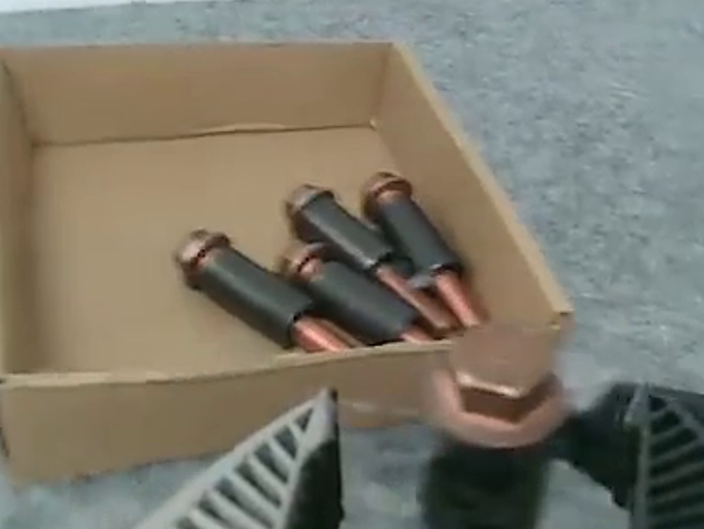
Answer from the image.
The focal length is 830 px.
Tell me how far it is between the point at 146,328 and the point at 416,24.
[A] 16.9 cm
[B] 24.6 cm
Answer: [B]
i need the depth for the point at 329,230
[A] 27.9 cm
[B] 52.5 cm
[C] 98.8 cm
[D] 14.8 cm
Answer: [A]
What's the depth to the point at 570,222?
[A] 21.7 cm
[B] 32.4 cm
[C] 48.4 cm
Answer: [B]
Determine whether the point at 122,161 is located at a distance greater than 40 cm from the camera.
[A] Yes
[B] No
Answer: [B]
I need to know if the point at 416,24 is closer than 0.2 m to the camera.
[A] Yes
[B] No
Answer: [B]
